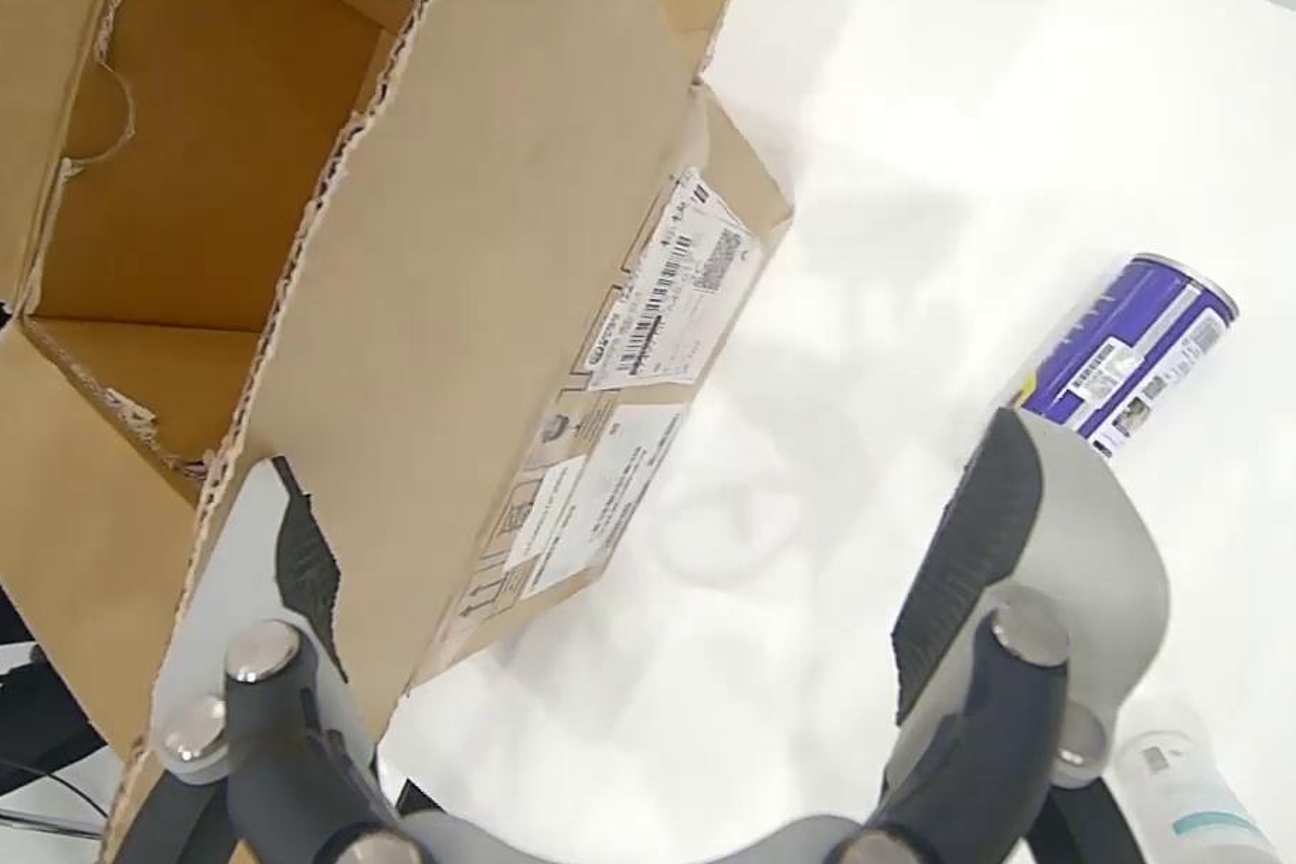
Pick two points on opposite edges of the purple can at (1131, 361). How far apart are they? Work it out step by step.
Physical size ≈ 4.3 cm
Opposite edges: (1080, 314), (1164, 391)
Size in pixels = √((1164 − 1080)² + (391 − 314)²) = 114 px
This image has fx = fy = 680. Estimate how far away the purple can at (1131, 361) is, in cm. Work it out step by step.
Distance from the camera = focal length × physical size ÷ size in pixels = 680 × 4.3 ÷ 114 = 25.6 cm
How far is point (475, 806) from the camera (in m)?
0.433
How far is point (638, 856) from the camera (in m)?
0.391
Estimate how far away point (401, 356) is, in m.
0.147
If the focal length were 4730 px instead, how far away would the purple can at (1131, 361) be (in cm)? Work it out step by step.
Distance from the camera = focal length × physical size ÷ size in pixels = 4730 × 4.3 ÷ 114 = 178.4 cm
